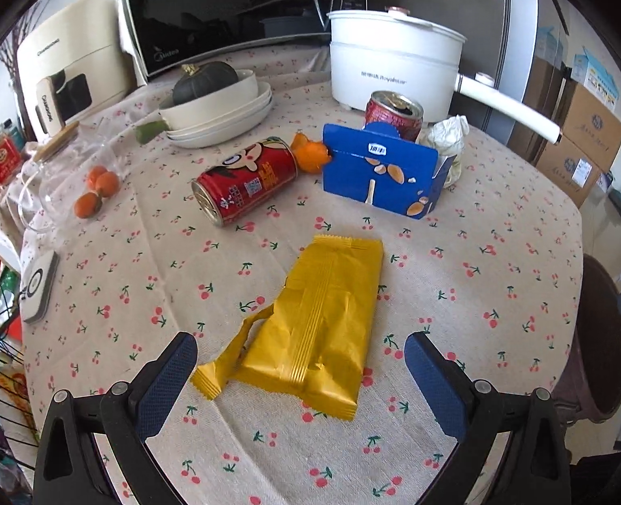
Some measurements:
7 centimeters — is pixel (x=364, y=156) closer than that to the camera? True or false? False
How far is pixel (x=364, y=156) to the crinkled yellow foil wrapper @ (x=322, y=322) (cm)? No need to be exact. About 12 centimeters
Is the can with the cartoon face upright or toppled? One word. Toppled
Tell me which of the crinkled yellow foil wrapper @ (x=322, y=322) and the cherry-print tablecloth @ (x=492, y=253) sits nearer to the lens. The crinkled yellow foil wrapper
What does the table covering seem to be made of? It seems to be made of printed fabric.
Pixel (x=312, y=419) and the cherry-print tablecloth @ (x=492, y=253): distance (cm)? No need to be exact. About 19 centimeters
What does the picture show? A gripper reaches over a table with a cherry-print cloth, holding a yellow packet, red cans, a blue box, bowls, a white pot and some orange fruit.
